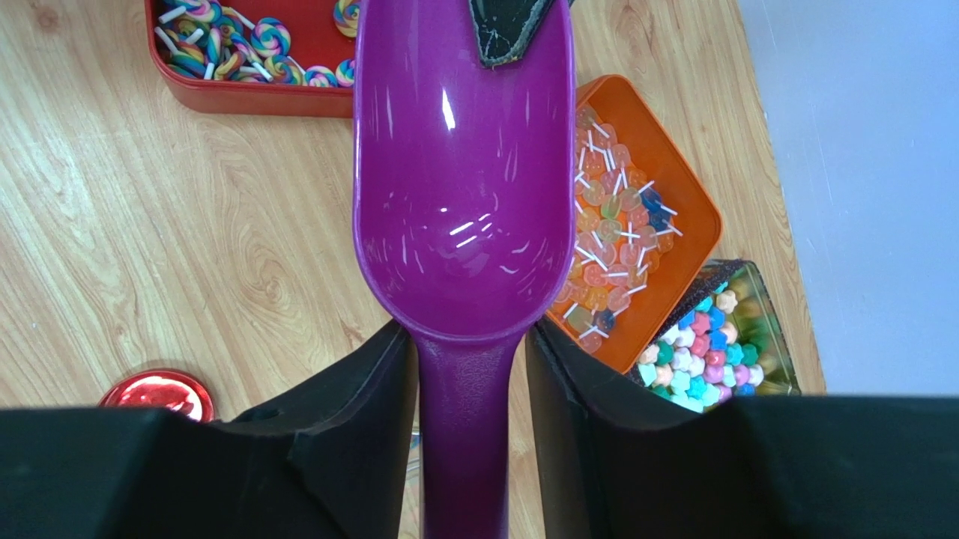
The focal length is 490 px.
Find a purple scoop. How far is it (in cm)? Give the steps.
Pixel: (464, 169)
Edge pixels: (361, 269), (569, 269)
Size in the image = 569 - 361 = 208 px
Real size ~ 5.4 cm
Depth = focal length * real size / size in the image = 490 * 5.4 / 208 = 12.7 cm
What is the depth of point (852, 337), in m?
0.548
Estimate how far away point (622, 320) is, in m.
0.447
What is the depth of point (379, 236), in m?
0.131
